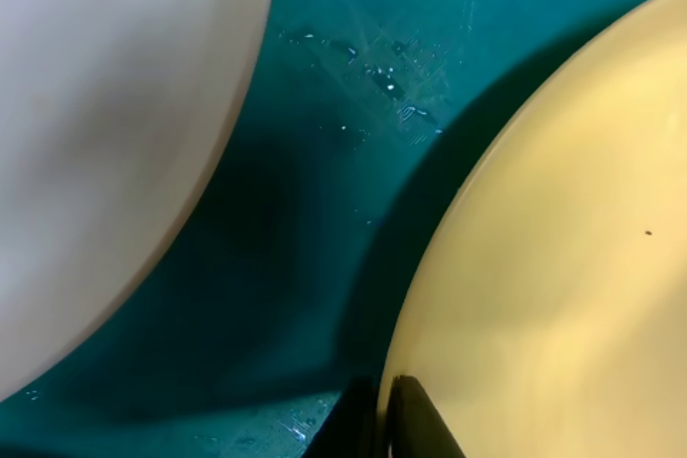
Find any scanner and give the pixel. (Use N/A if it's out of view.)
N/A
